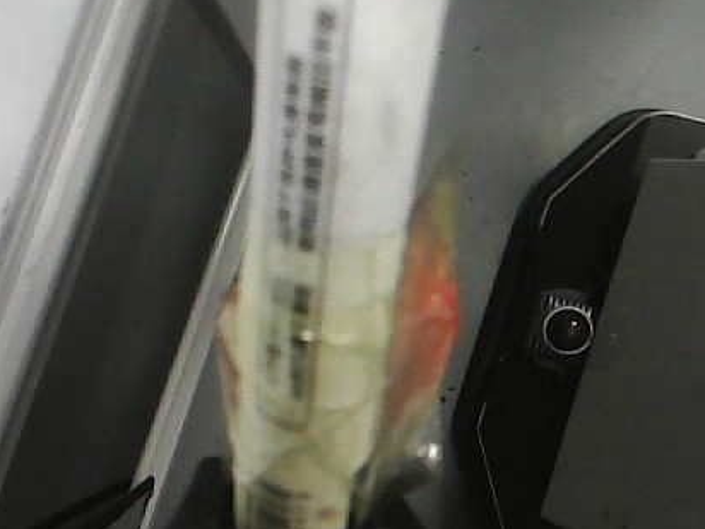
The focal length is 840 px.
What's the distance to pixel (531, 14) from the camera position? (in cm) Its depth is about 106.9 cm.
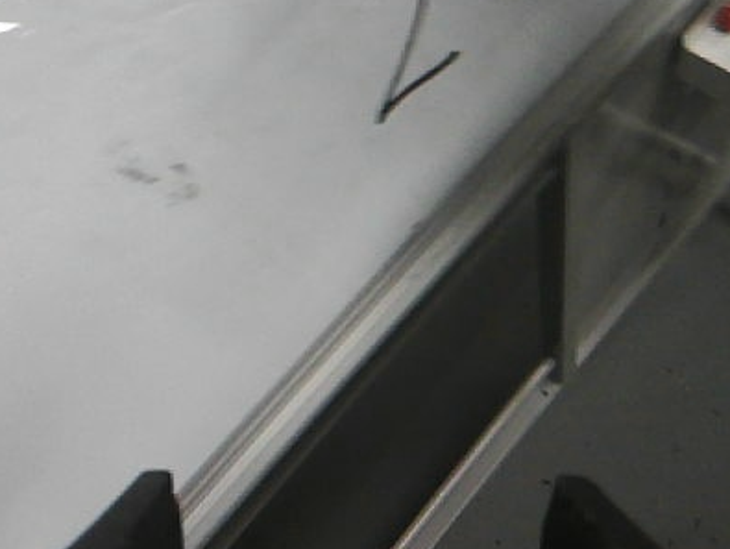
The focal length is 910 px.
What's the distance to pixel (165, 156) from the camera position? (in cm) Its depth is about 27.1 cm.
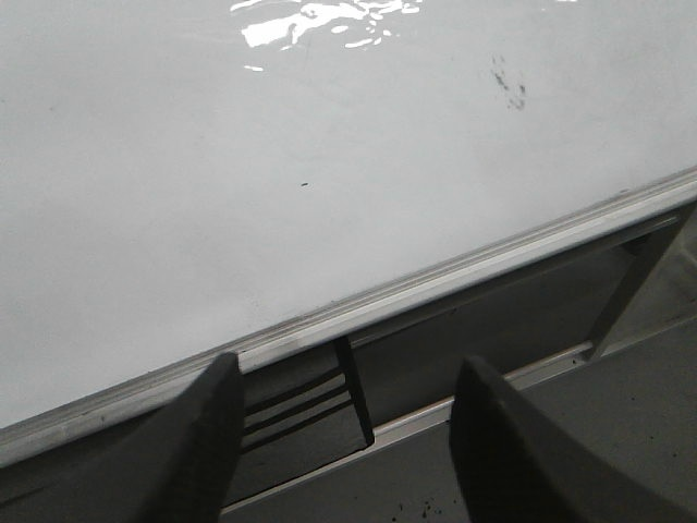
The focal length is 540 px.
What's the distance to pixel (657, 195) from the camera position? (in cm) Its depth is about 31.1 cm.
